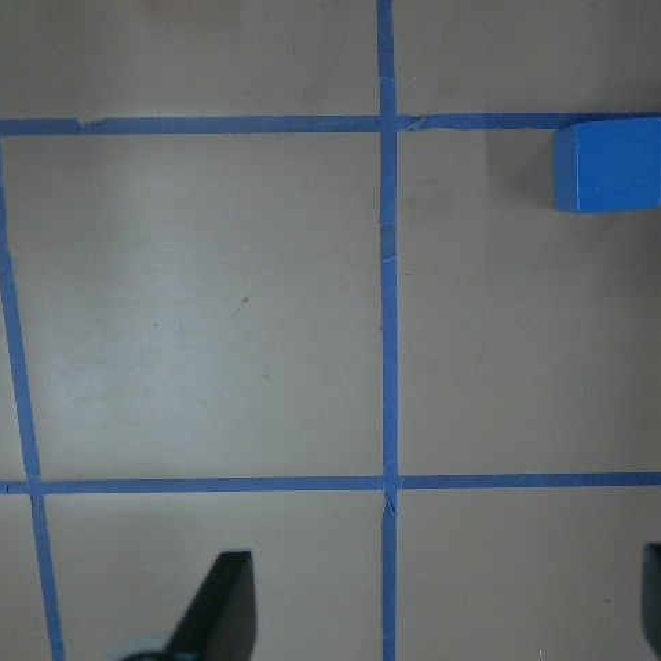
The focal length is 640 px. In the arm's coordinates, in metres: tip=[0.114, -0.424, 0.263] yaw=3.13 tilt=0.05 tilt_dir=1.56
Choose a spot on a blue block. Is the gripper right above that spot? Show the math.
Blue block: pixel (609, 163)
Where the gripper would land: (415, 358)
Offset right in the image ≈ 0.108 m
Offset up in the image ≈ 0.119 m
Image right, in the arm's axes = (cos(yaw), sin(yaw)) = (cos(3.13), sin(3.13)) = (-1.000, 0.012)
Image up, in the arm's axes = (-sin(yaw), cos(yaw)) = (-0.012, -1.000)
Move = offset right × image right + offset up × image up = 0.108 × (-1.000, 0.012) + 0.119 × (-0.012, -1.000) = (-0.109, -0.118) m
New position = tip + move = (0.114, -0.424) + (-0.109, -0.118) = (0.005, -0.542) m
Length of the move = √((-0.109)² + (-0.118)²) = 0.161 m
Lined up (within 0.02 m)? 0.161 ≥ 0.02, so no
